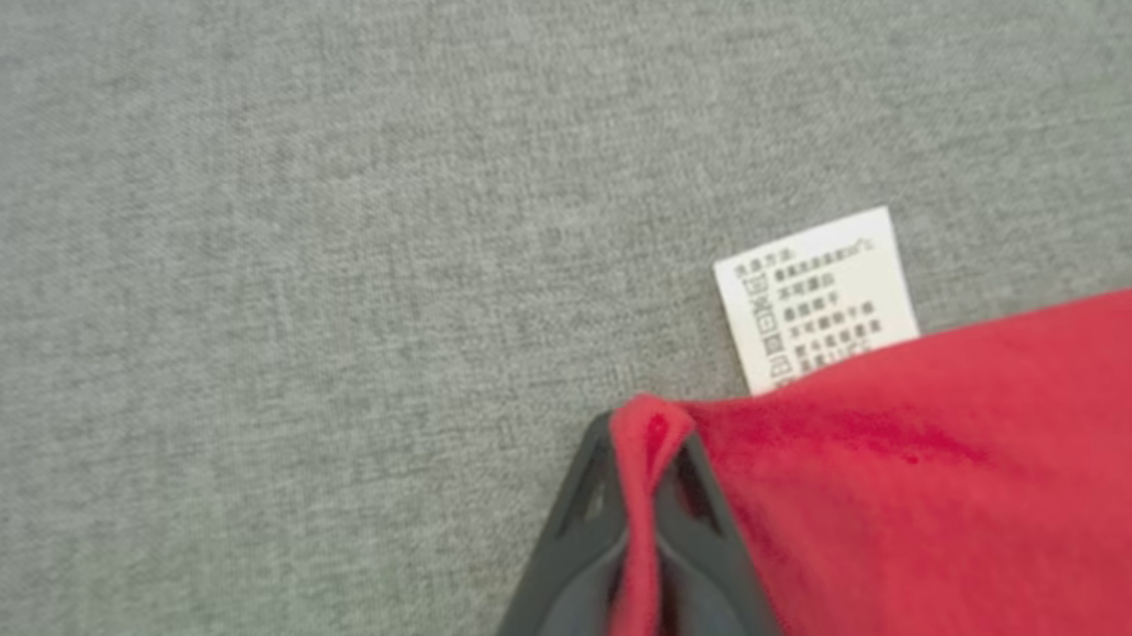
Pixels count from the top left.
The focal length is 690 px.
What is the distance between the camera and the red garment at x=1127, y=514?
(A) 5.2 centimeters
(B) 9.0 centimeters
(B) 9.0 centimeters
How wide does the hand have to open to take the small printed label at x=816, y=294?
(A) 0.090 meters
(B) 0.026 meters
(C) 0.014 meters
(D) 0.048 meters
(B) 0.026 meters
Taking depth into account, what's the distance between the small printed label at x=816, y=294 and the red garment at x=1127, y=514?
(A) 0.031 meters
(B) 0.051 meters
(B) 0.051 meters
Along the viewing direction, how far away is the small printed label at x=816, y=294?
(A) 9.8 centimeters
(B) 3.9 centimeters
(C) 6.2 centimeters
(A) 9.8 centimeters
